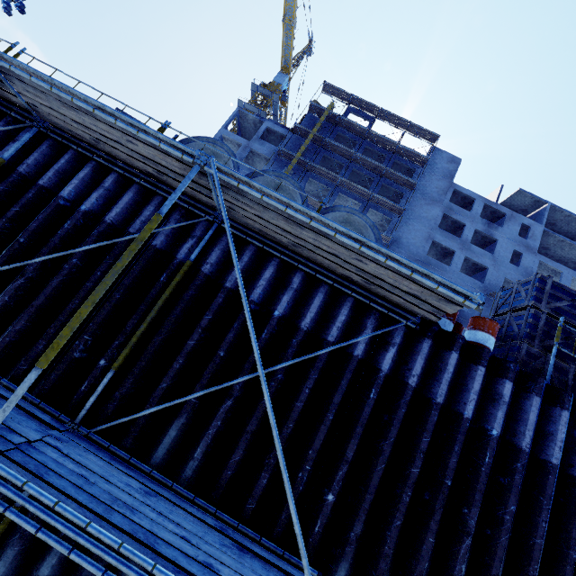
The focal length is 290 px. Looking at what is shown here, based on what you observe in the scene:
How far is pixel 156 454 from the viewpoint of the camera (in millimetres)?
4188

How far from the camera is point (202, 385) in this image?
14.8 ft

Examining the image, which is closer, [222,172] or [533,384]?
[222,172]

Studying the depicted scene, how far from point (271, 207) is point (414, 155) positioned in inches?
1474

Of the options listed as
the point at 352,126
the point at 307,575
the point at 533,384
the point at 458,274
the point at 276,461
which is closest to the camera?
the point at 307,575

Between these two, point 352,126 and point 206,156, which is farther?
point 352,126

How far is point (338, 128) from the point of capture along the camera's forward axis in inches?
1443

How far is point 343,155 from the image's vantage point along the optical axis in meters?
34.8

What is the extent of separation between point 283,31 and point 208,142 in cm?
5733

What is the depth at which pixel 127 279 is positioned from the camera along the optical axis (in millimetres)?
4902

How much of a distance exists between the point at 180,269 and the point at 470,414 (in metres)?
5.42

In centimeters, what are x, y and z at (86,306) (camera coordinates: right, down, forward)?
(-218, 20, 312)

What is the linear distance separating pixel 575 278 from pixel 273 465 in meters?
44.0

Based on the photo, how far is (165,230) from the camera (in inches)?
205

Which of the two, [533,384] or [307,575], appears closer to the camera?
[307,575]

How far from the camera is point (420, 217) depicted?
33719 mm

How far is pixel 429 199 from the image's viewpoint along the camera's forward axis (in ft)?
113

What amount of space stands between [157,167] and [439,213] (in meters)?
36.1

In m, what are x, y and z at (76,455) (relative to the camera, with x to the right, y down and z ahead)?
(-2.61, 2.07, 3.55)

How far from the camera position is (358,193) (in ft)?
109

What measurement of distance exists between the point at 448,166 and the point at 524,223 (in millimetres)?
11274

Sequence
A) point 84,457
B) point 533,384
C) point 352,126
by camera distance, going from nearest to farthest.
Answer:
point 84,457 → point 533,384 → point 352,126

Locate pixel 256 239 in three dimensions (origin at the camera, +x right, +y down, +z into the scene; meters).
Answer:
(-0.57, -0.88, 5.29)
